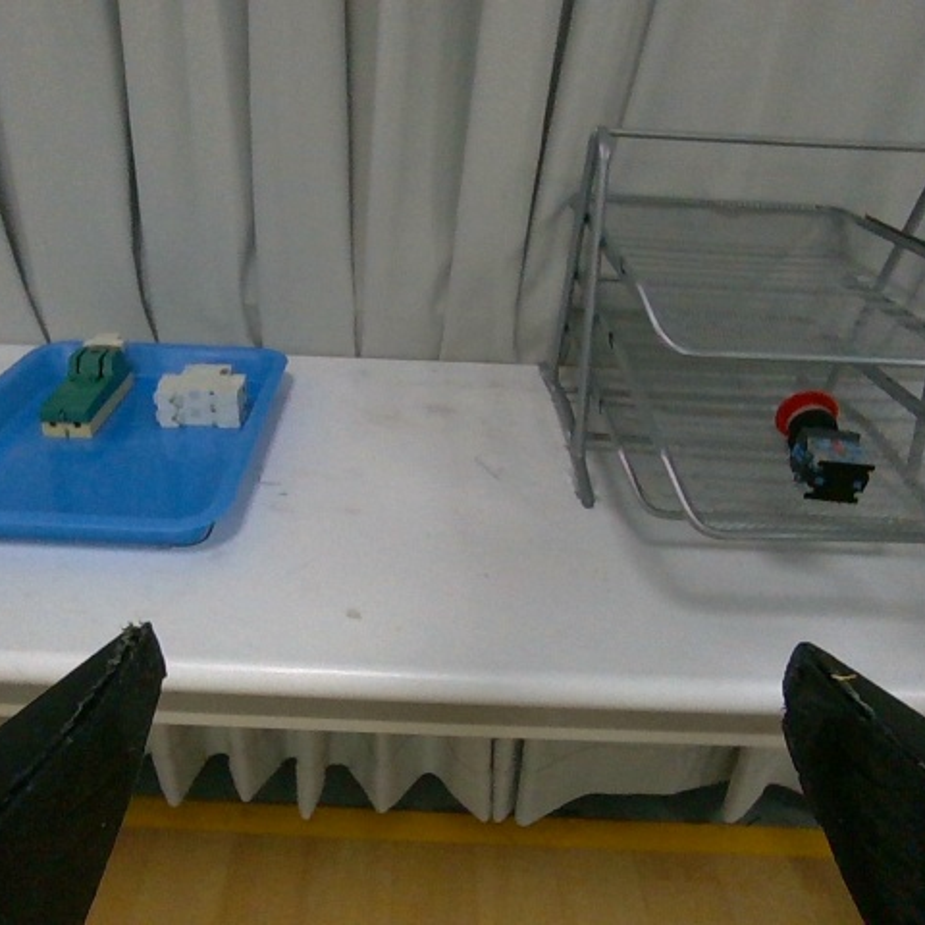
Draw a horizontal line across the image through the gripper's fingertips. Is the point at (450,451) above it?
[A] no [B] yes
[B]

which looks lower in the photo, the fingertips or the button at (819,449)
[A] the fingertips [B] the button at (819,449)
[A]

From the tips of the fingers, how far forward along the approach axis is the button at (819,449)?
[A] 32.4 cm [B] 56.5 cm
[A]

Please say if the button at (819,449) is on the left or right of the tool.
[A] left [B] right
[B]

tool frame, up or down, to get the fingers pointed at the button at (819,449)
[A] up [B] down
[B]

